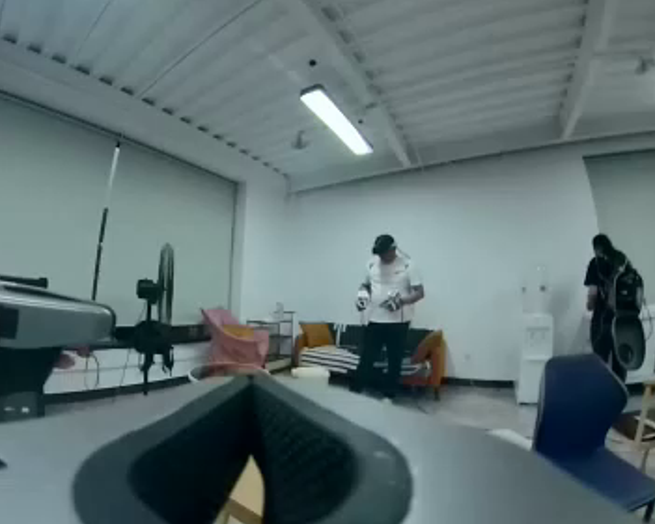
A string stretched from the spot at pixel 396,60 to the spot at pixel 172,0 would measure 1.77 m.
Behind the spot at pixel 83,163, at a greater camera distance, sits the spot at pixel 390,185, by 2.00 m.
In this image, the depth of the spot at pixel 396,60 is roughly 2.02 m.
